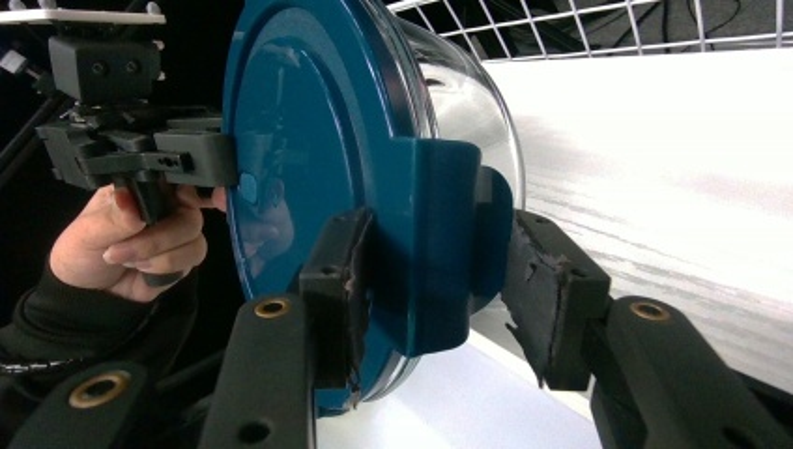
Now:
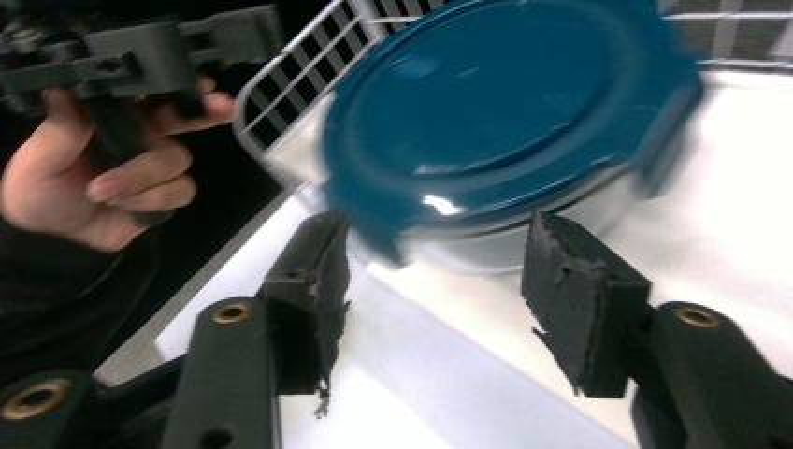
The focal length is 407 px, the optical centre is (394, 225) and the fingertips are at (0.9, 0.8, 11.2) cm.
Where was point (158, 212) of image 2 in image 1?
[165, 274]
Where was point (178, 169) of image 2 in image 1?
[184, 238]
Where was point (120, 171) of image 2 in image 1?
[136, 239]
